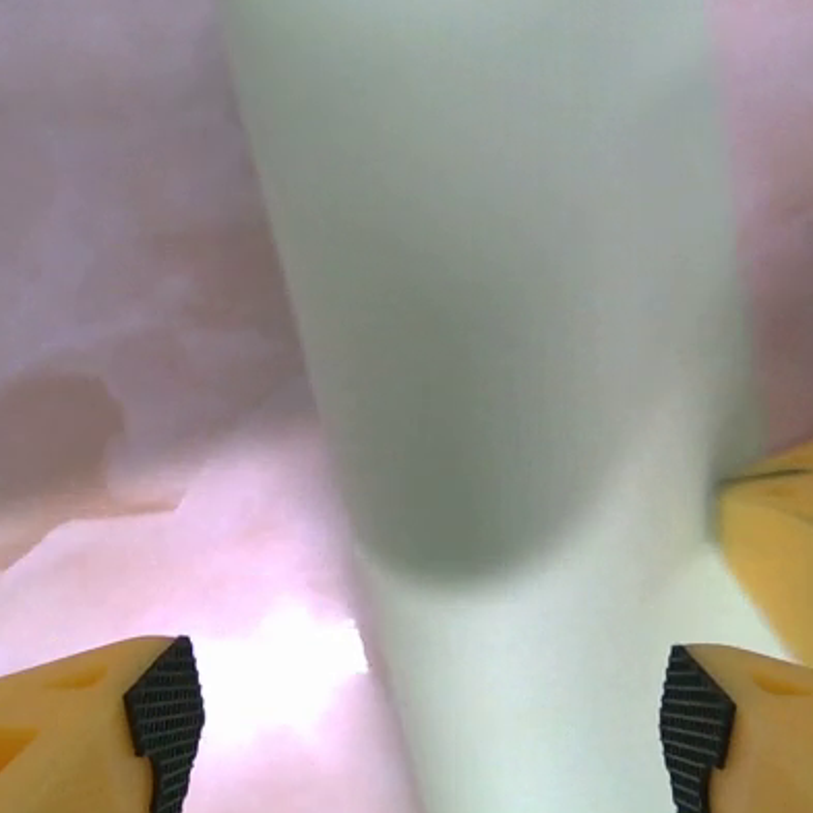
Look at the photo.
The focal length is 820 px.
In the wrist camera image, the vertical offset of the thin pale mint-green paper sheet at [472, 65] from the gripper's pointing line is 2.4 inches up.
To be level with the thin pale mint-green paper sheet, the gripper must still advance 2.9 inches.
